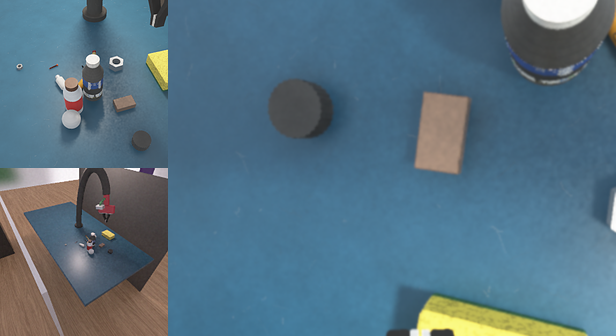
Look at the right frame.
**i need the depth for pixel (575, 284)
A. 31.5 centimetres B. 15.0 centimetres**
A.

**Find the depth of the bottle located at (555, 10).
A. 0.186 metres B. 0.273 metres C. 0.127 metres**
A.

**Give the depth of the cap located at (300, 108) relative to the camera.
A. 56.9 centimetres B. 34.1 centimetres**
B.

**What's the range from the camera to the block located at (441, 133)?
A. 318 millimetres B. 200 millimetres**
A.

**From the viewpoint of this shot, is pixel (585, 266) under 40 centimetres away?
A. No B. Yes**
B.

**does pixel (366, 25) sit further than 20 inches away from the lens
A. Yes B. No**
B.

